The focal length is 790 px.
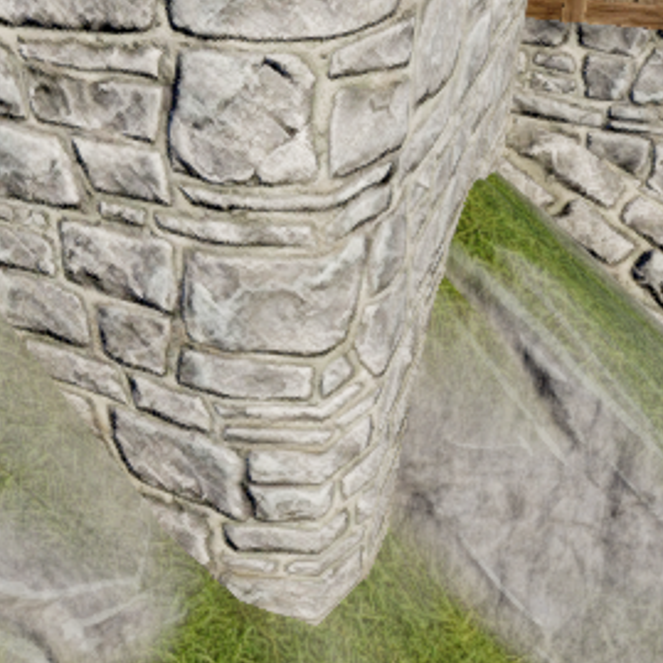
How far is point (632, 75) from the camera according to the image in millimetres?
6344

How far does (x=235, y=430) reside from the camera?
13.4ft

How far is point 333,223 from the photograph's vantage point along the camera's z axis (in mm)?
3334

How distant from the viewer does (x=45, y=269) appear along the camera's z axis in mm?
3874

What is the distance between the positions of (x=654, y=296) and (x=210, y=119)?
5.24 meters

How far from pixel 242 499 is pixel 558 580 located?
241cm

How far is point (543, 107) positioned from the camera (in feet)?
22.1

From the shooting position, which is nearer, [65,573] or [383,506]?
[65,573]

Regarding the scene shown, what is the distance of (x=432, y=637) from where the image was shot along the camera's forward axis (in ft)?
18.5

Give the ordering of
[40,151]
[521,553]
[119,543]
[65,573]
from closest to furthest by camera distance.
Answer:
[40,151], [65,573], [119,543], [521,553]

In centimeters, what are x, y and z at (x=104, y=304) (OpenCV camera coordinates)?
(-115, -14, 386)

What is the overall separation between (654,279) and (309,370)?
169 inches

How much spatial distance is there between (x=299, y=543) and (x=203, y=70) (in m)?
2.82

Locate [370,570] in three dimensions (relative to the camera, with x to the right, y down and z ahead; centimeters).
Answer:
(20, 148, 549)

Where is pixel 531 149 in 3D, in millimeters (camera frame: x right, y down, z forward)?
(1642, -1582, 6903)

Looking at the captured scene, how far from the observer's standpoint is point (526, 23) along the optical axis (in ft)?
20.8

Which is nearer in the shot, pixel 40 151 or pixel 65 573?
pixel 40 151

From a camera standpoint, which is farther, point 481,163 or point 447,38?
point 481,163

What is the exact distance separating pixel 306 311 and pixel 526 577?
3.02 m

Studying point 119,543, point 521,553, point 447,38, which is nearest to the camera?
point 447,38

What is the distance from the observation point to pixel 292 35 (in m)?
2.76

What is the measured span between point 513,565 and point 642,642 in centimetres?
86

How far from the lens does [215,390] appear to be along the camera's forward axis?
393 centimetres
